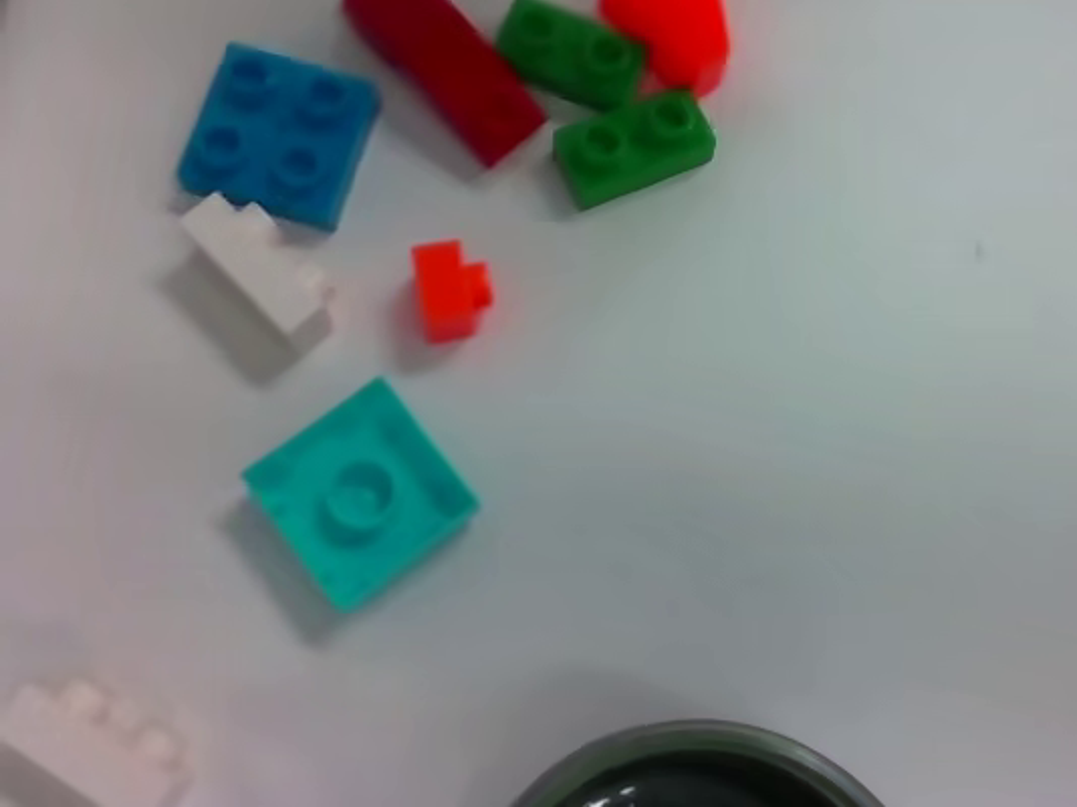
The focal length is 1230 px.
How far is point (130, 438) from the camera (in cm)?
24.1
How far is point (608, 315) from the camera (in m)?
0.255
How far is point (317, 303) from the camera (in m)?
0.236
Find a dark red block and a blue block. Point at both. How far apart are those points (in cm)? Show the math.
Dark red block: pixel (396, 9), depth ~ 25.9 cm
Blue block: pixel (279, 136), depth ~ 25.2 cm
Gap across the image ~ 3.6 cm
Depth gap = 25.9 - 25.2 = 0.7 cm
Total distance = sqrt(gap across the image**2 + depth gap**2) = sqrt(3.6**2 + 0.7**2) = 3.7 cm
